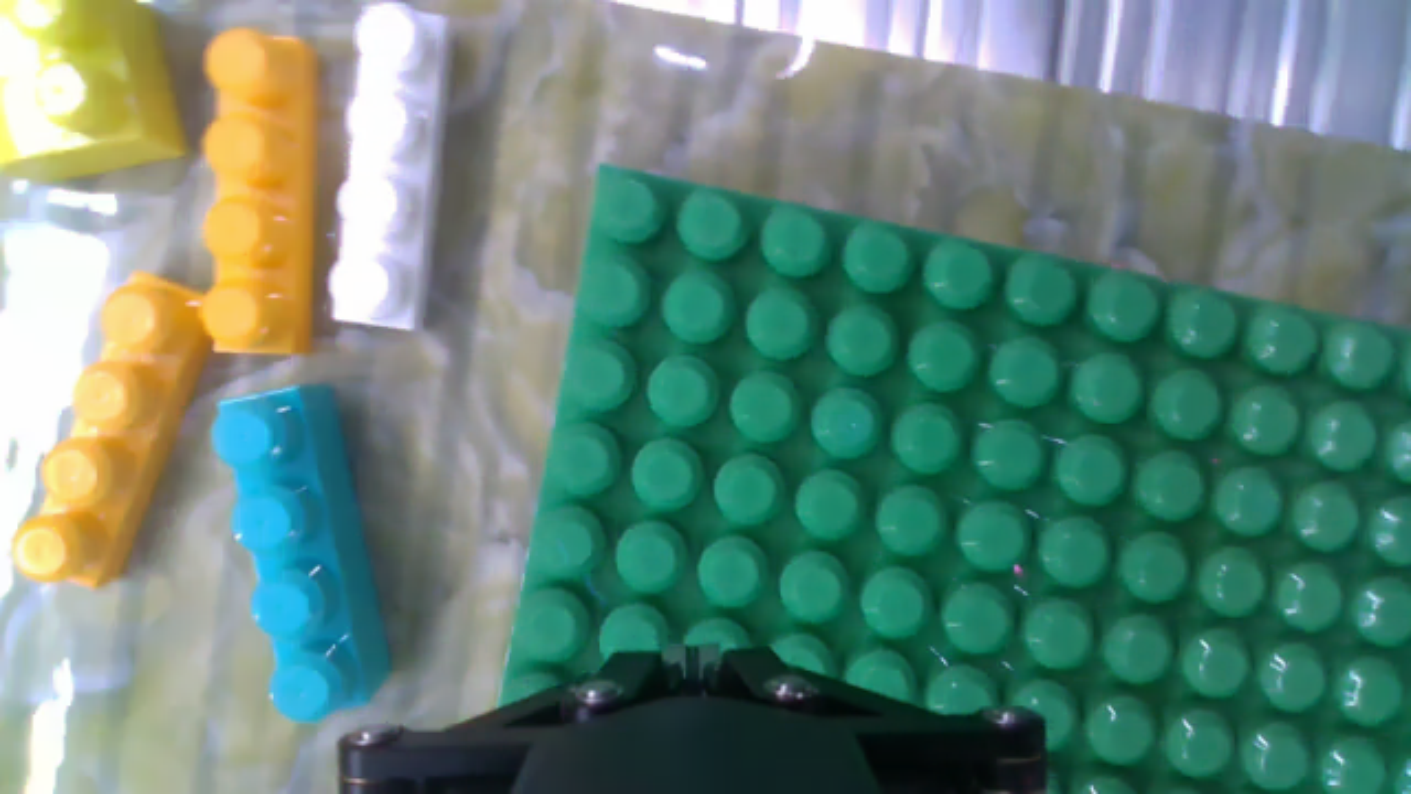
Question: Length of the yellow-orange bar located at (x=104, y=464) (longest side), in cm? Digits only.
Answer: 12.0

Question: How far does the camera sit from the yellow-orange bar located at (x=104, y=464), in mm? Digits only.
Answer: 385

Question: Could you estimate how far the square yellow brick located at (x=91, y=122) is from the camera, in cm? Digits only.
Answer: 36.8

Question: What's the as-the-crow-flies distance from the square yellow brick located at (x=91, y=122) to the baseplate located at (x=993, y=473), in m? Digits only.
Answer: 0.359

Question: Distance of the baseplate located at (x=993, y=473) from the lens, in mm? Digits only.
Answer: 376

